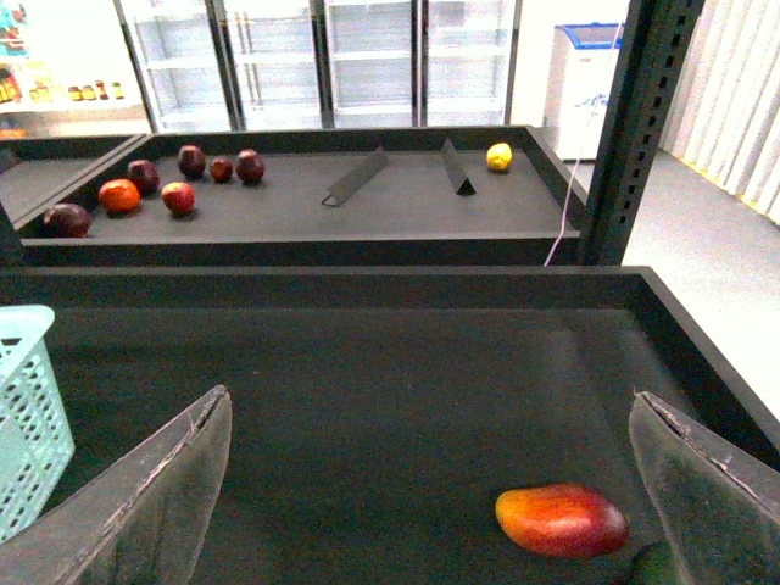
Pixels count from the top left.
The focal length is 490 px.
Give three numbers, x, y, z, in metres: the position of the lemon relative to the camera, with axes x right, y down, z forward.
0.309, -0.403, 1.363
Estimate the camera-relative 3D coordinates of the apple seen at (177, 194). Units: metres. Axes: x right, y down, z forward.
-0.516, -0.252, 1.169
